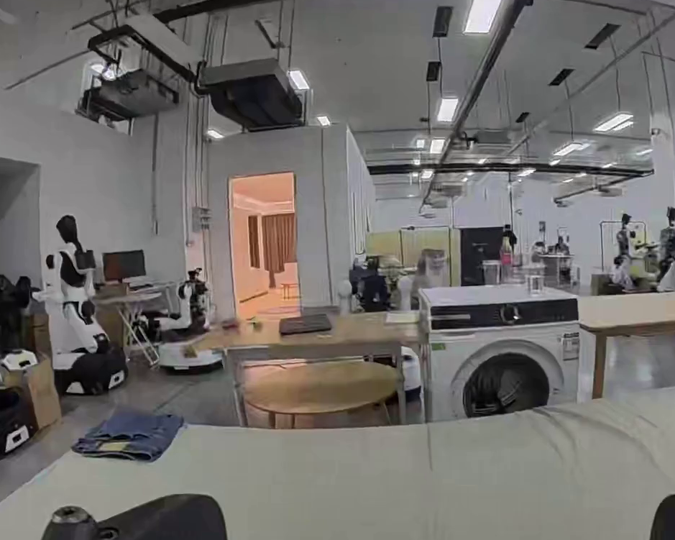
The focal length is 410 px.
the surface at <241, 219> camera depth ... 6.92 m
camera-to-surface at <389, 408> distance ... 1.78 m
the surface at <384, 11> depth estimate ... 6.15 m
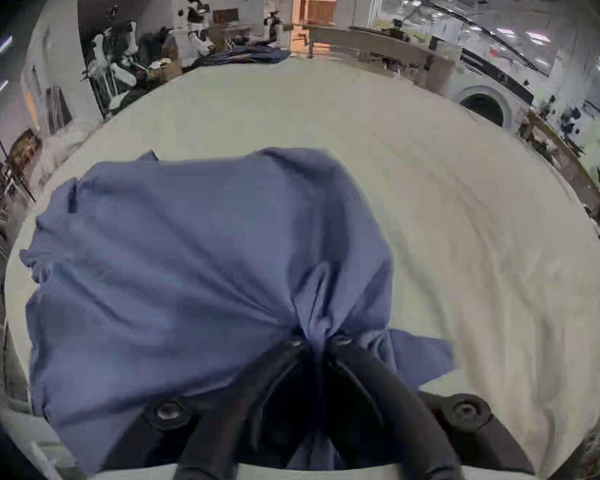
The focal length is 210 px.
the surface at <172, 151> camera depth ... 0.23 m
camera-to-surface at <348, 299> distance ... 0.11 m
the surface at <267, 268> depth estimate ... 0.12 m
